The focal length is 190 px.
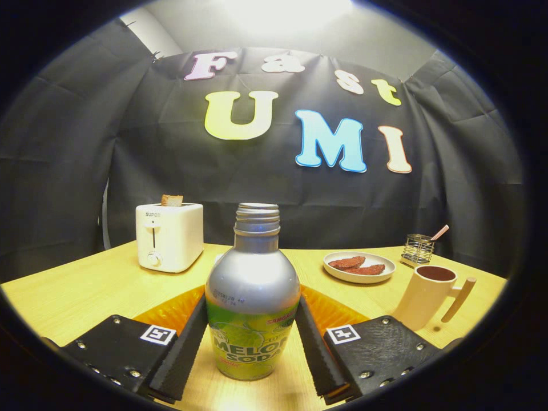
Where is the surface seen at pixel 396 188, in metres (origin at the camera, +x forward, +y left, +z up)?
(0.730, -0.570, 0.094)

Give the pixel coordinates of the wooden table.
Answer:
(99, 291)

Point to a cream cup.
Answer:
(424, 297)

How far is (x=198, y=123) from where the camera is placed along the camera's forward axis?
2.153 ft

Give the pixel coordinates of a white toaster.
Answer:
(169,235)

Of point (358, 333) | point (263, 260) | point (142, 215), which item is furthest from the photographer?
point (142, 215)

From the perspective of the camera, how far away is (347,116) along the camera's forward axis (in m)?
0.729

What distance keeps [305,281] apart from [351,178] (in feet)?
1.713

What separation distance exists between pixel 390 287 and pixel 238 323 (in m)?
0.356

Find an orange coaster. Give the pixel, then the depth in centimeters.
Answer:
(168,310), 8.5 centimeters

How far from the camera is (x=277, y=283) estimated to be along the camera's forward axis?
9.7 cm

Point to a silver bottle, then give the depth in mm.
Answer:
(253,274), 97 mm

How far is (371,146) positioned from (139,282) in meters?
0.964

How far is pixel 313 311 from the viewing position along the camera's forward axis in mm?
98

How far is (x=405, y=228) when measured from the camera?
0.728 metres

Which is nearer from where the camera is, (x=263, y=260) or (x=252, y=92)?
(x=263, y=260)

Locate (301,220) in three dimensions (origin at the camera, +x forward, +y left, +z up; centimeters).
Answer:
(68.0, -10.0, -6.3)

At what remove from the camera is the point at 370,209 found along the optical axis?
70.9cm

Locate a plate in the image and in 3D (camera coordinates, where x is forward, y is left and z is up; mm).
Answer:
(358,275), at (321, -173, -156)

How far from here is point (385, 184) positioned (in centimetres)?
72.3

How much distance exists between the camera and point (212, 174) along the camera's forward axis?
2.152 ft

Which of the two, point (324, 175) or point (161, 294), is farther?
point (324, 175)

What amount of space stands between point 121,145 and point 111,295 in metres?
0.799
